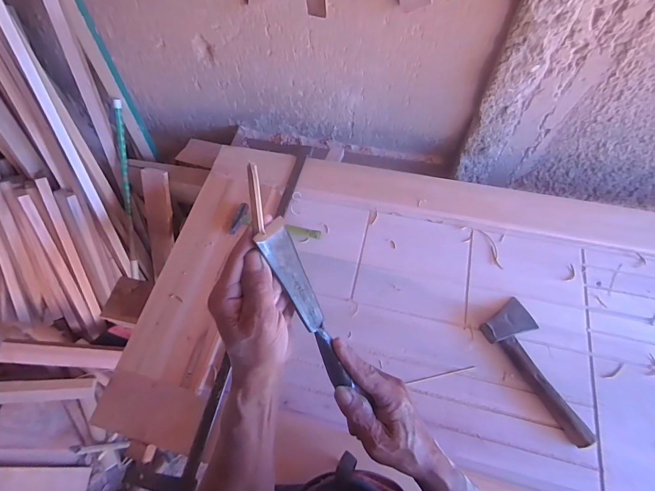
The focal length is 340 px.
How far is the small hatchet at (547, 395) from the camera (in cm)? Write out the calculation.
Edge pixels: (493, 315), (595, 440)
Real span ≈ 33.2 cm
Span in pixels = √((595 - 493)² + (440 - 315)²) = 161 px
Distance = focal length · real span / span in pixels = 340 · 33.2 / 161 = 70.1 cm
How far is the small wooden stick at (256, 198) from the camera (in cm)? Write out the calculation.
Edge pixels: (251, 162), (259, 233)
Real span ≈ 6.2 cm
Span in pixels = √((259 - 251)² + (233 - 162)²) = 71 px
Distance = focal length · real span / span in pixels = 340 · 6.2 / 71 = 29.7 cm
